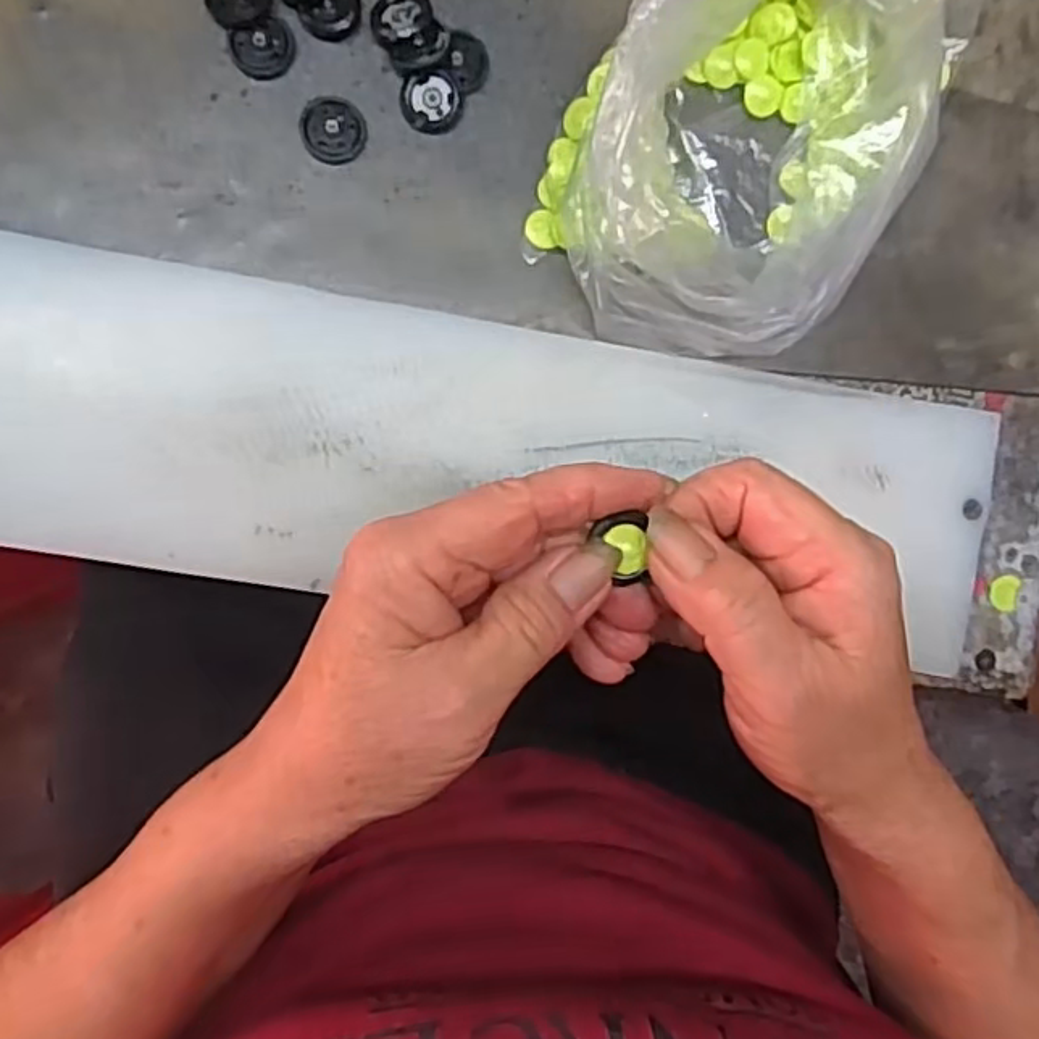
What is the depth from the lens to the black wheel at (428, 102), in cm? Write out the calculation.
Edges: (432, 69), (432, 135)
Real span across the view: about 2.1 cm
Span in pixels = 135 - 69 = 66 px
Focal length: about 910 px
Depth = focal length * real span / span in pixels = 910 * 2.1 / 66 = 29.0 cm
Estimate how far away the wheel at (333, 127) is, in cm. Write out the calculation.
Edges: (333, 96), (333, 166)
Real span across the view: about 2.2 cm
Span in pixels = 166 - 96 = 70 px
Depth = focal length * real span / span in pixels = 910 * 2.2 / 70 = 28.6 cm
